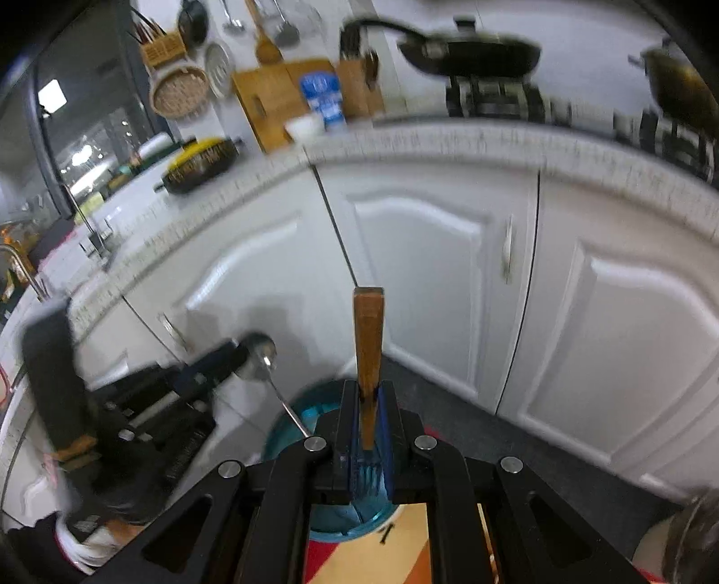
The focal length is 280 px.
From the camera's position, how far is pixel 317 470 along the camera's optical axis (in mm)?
73

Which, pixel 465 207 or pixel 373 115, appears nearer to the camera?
pixel 465 207

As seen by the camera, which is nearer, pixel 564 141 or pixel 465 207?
pixel 564 141

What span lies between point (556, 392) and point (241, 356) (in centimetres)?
57.5

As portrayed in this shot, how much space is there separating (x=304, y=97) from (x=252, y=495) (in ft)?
2.996

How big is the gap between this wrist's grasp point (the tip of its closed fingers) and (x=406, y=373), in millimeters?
806

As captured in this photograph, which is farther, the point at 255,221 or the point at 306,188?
the point at 306,188

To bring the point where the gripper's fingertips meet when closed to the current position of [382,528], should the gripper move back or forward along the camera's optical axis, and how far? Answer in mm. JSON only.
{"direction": "forward", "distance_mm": 95}

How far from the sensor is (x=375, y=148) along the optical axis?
1.199 feet

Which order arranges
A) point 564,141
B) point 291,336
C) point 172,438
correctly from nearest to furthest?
point 172,438 < point 564,141 < point 291,336

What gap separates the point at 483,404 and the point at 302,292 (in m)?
0.574

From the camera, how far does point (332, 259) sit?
2.202 feet

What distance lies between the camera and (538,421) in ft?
1.849

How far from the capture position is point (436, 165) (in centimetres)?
34.3

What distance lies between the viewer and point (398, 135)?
1.059ft

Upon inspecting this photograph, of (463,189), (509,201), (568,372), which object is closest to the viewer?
(509,201)

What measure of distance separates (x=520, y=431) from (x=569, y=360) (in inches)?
14.62

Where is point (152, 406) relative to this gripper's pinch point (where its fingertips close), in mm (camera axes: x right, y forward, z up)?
(-147, 15, -24)

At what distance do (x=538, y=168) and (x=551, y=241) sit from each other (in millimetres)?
110

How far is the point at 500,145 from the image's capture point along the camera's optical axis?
0.786 feet

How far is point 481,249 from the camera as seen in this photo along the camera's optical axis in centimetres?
39.5

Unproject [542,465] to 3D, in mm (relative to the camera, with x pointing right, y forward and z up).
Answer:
(490, 556, -398)

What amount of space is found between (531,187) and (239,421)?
2.514 ft

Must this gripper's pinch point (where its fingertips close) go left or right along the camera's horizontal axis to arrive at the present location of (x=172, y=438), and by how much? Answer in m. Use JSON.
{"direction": "left", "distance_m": 0.099}

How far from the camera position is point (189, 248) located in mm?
410

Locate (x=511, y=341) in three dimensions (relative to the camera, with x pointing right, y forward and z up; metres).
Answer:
(0.285, 0.474, -0.044)

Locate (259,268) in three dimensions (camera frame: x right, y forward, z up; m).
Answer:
(-0.211, 0.536, 0.102)
